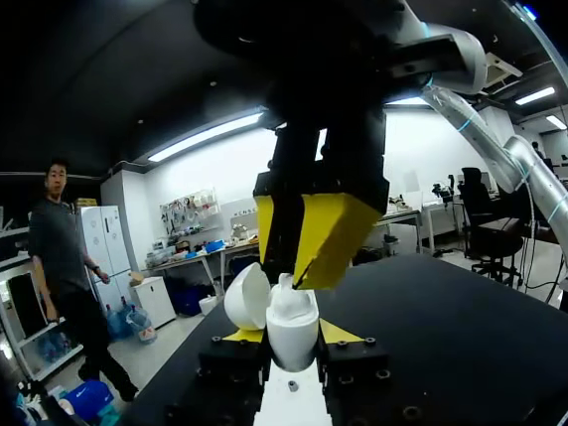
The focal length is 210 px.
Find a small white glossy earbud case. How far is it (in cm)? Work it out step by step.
Location: (292, 330)
Opposite edges: (266, 322), (318, 322)
Size in pixels = 318 − 266 = 52 px
Physical size ≈ 2.2 cm
Distance from the camera = focal length × physical size ÷ size in pixels = 210 × 2.2 ÷ 52 = 8.9 cm
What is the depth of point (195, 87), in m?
2.223
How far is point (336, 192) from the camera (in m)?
0.063
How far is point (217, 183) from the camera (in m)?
3.131
